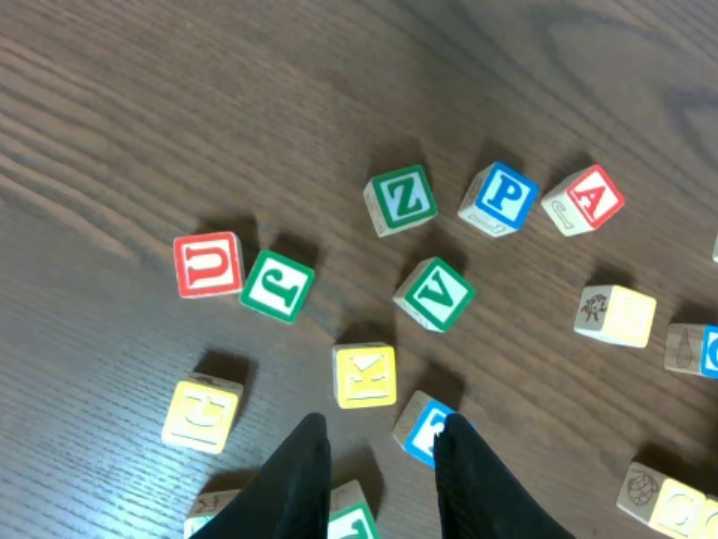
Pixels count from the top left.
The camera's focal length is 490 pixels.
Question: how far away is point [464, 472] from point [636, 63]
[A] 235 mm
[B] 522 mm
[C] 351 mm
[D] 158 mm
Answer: C

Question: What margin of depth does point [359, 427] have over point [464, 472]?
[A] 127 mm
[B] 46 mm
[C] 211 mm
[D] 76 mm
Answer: C

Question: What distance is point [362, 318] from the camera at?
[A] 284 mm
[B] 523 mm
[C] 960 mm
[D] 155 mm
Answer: A

